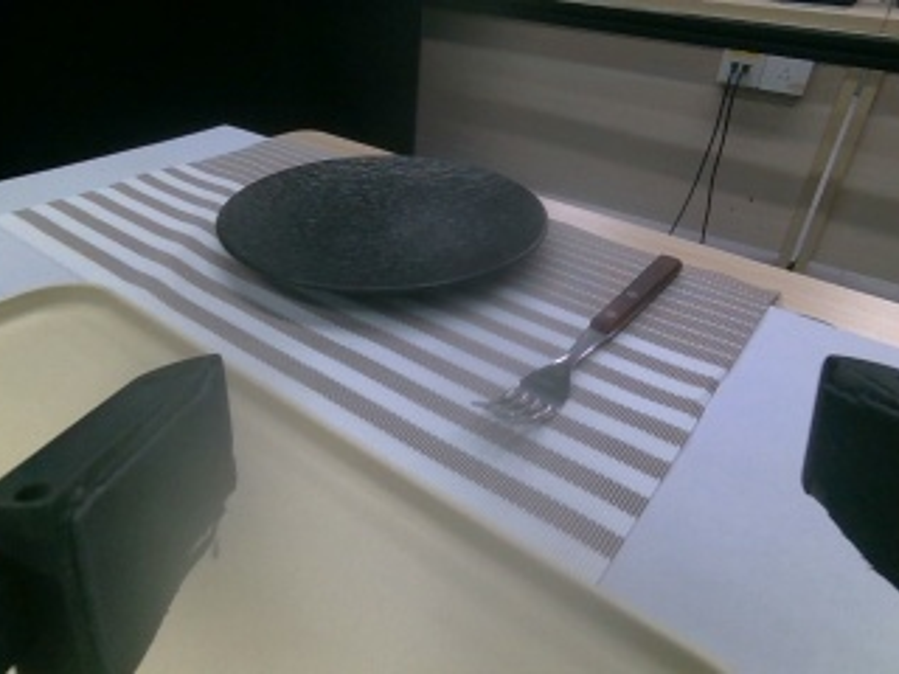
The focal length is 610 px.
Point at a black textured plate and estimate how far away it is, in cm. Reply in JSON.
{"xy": [380, 220], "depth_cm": 41.5}
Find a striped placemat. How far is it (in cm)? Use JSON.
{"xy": [431, 349], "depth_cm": 30.5}
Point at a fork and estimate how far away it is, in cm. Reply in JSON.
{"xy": [591, 338], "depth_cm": 31.4}
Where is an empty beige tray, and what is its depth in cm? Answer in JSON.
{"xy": [7, 380], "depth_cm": 27.0}
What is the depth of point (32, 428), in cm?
24.5
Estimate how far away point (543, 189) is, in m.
1.617
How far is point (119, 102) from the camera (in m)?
0.804
